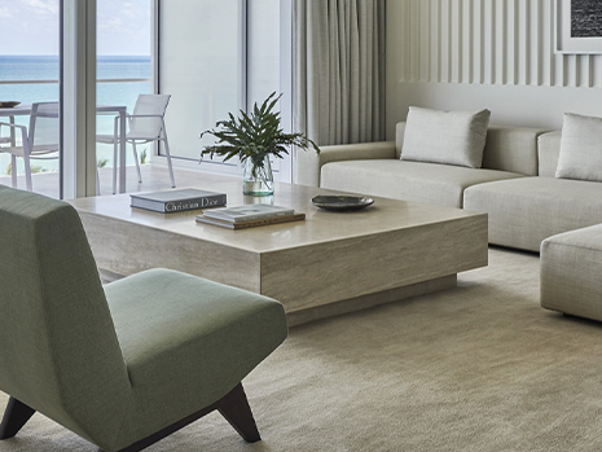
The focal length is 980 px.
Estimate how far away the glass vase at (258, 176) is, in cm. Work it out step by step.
Edges: (265, 157), (265, 197)
True size ≈ 18.4 cm
Size in pixels = 197 - 157 = 40 px
Depth = focal length · true size / size in pixels = 980 · 18.4 / 40 = 450.8 cm
